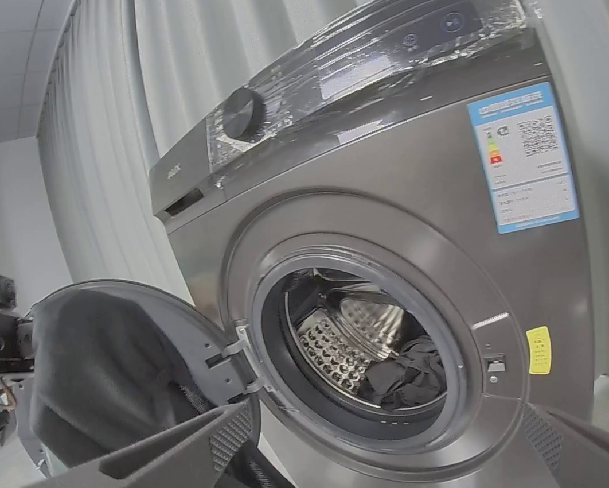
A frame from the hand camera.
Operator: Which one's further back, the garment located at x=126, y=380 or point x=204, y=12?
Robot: Point x=204, y=12.
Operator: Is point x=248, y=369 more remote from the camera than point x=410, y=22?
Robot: Yes.
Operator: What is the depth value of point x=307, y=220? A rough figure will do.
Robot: 0.34m.
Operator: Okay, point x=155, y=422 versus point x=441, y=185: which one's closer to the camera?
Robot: Point x=441, y=185.
